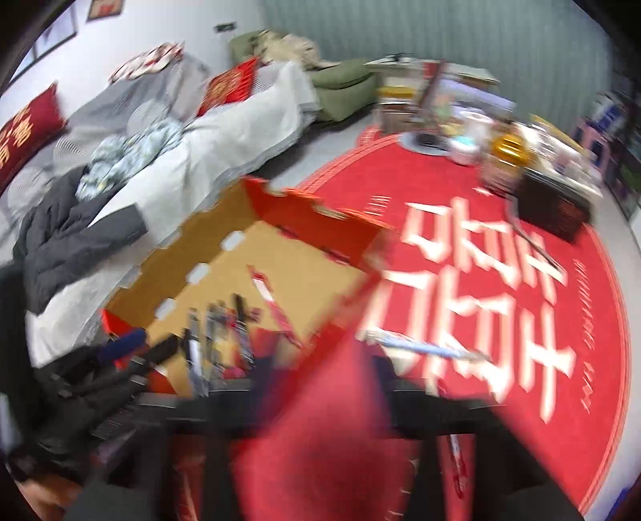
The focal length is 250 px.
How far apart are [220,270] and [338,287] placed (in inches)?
7.13

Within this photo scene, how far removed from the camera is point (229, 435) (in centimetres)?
5.9

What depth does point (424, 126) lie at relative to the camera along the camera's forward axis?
1.783 ft

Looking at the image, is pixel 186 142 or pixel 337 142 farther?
pixel 337 142

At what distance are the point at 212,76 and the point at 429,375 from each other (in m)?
1.95

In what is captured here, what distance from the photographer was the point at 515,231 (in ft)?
1.00

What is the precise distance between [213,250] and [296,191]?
17.2 cm

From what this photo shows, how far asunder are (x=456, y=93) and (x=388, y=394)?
69.5 cm

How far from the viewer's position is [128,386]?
0.303 ft

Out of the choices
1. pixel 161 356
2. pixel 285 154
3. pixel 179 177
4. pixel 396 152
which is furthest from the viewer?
pixel 285 154

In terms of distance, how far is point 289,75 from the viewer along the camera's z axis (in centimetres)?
103.2

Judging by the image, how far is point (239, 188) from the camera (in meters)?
0.35

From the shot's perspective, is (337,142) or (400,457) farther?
(337,142)

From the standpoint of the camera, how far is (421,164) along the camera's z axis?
1.459ft

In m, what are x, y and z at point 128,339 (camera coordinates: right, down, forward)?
(-0.169, 0.057, 0.160)

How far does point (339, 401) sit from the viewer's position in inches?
8.72

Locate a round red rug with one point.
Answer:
(561, 320)

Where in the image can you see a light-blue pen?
(421, 348)

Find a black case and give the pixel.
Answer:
(557, 216)

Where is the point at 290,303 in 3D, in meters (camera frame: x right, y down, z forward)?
(-0.040, 0.036, 0.297)
